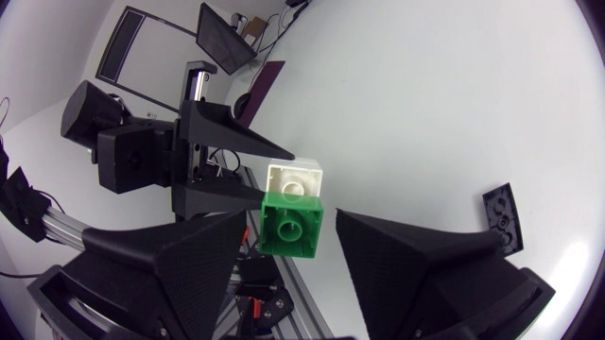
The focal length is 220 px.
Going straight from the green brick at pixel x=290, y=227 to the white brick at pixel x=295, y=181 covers 1 in.
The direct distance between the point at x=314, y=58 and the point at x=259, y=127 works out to 11 in.
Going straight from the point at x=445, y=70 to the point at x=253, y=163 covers 21 in.
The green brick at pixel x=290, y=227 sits 5 in from the camera.
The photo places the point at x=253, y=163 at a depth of 24 in.
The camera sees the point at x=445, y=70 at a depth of 9 in.
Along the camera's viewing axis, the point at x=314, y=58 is 22 in out.
